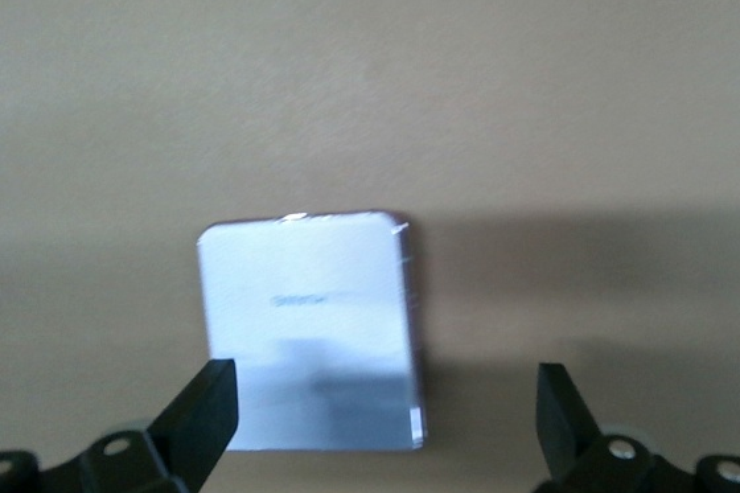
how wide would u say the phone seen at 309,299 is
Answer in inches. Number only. 2.9
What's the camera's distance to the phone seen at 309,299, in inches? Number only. 7.0
